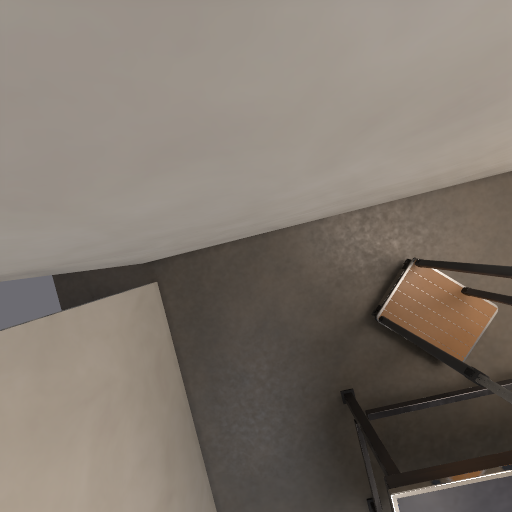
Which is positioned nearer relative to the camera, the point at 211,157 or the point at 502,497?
the point at 211,157

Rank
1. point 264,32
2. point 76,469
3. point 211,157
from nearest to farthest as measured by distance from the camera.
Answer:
point 264,32 → point 211,157 → point 76,469

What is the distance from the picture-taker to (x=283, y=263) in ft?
6.614

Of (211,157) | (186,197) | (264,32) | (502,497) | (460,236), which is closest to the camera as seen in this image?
(264,32)

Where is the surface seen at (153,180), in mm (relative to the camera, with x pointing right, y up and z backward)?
(-134, 99, -315)

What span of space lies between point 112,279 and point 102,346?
3.081 ft

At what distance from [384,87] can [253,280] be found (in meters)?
1.842

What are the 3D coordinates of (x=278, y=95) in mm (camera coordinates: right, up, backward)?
(19, 134, -201)

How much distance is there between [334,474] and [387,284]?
5.528 feet

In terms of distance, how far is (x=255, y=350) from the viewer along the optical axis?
6.720ft

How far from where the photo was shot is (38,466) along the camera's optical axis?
847mm

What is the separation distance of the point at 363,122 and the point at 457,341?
2.256 m

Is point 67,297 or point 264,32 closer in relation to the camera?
point 264,32

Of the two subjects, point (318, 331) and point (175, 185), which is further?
point (318, 331)

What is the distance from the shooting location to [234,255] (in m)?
2.027

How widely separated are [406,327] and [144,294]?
2.014 meters

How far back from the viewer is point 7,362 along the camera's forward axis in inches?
32.75

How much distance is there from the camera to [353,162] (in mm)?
473

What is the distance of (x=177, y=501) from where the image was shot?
1.588m

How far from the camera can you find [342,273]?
2003 millimetres

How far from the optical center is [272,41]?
14.6 centimetres

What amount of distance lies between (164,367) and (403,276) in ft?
6.407

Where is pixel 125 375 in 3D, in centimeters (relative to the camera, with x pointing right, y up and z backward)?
(-75.3, -69.0, -139.3)
